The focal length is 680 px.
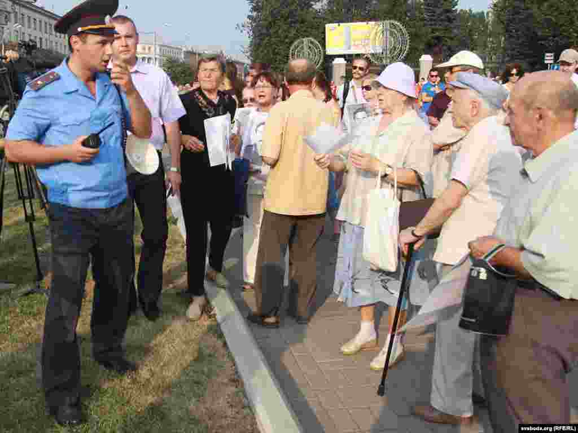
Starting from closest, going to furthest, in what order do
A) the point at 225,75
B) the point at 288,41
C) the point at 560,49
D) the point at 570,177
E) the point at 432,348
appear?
the point at 570,177, the point at 432,348, the point at 225,75, the point at 560,49, the point at 288,41

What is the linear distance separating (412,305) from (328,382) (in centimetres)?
101

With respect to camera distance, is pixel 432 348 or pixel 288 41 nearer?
pixel 432 348

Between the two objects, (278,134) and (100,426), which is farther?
(278,134)

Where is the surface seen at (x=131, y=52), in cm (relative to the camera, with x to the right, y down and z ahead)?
(-117, -122, 501)

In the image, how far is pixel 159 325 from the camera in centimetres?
550

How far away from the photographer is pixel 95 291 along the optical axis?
432cm

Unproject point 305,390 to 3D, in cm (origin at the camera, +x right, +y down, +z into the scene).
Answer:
(11, 115, 445)

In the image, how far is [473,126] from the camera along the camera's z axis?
3904 millimetres

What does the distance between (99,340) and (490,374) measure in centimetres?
270

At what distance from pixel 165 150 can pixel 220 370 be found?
11.8 meters

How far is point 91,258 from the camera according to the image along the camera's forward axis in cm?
425

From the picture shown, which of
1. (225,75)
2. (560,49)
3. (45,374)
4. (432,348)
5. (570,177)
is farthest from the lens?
(560,49)

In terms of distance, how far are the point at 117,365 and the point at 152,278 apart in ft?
3.86

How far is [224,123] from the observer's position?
5648 millimetres

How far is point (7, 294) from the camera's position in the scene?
243 inches

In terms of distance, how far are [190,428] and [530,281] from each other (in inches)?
84.7

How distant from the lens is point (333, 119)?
5.66 meters

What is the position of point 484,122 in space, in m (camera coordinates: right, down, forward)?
(1.08, -0.52, 3.74)

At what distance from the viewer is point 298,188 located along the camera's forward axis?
18.0 ft

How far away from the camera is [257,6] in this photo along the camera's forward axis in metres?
75.7

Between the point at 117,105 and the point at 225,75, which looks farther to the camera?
the point at 225,75

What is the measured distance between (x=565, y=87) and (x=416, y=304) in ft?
8.70
